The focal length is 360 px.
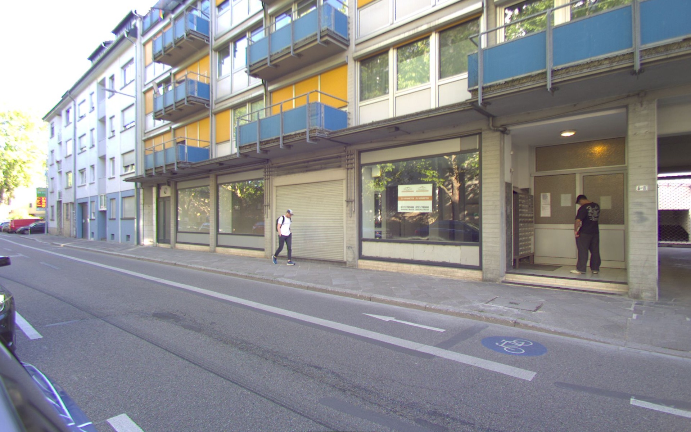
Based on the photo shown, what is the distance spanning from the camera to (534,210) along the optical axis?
9533 mm

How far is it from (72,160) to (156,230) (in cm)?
1949

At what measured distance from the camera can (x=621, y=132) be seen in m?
8.33

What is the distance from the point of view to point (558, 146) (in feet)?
30.3

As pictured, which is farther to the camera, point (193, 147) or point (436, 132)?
point (193, 147)

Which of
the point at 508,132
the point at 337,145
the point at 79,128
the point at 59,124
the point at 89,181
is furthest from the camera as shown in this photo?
the point at 59,124

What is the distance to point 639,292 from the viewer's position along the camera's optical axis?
621 centimetres

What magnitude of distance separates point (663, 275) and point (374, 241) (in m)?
5.99

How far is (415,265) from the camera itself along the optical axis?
9.23 metres

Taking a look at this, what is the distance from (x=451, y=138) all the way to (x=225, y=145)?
10220 millimetres

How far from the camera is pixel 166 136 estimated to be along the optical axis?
19.2m

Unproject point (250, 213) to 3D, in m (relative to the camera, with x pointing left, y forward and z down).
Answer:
(5.45, 21.77, -0.09)

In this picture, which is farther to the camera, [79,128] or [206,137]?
[79,128]

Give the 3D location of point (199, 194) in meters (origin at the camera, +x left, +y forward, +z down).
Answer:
(7.59, 19.37, -1.09)

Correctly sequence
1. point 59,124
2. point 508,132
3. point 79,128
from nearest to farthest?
point 508,132, point 79,128, point 59,124

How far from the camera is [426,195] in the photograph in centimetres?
911

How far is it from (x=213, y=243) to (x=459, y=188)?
1120cm

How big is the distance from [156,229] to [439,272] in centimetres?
1667

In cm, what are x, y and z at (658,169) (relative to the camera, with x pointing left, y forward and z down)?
(-536, 605, -74)

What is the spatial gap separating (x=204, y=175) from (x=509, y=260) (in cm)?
1313

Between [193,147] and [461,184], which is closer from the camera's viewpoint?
[461,184]

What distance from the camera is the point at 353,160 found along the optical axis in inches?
410

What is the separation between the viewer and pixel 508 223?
789 cm
